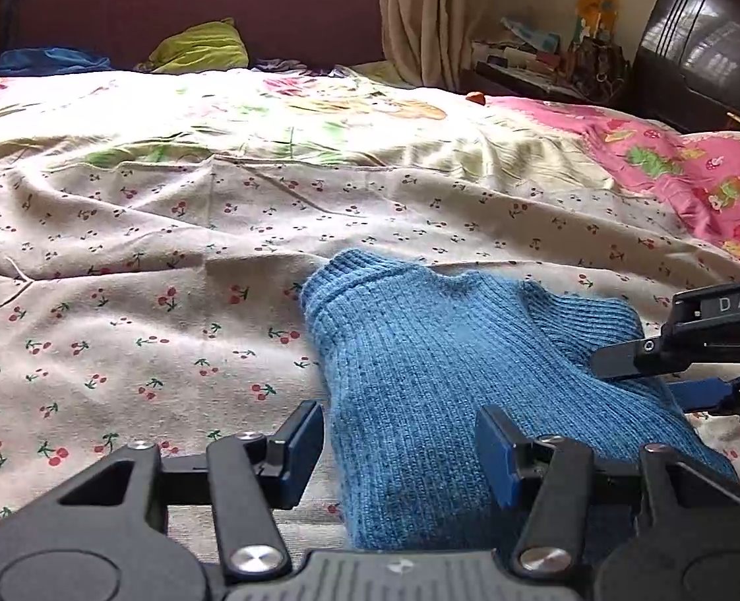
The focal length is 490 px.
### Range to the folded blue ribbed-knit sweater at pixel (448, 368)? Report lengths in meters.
0.202 meters.

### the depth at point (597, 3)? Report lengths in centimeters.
137.8 centimeters.

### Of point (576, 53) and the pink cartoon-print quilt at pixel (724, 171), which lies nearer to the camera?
The pink cartoon-print quilt at pixel (724, 171).

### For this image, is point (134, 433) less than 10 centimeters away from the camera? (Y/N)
N.

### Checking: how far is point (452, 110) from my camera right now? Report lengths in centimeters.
80.5 centimeters.

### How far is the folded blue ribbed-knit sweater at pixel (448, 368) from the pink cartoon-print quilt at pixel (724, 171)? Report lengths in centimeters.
70.1 centimeters.

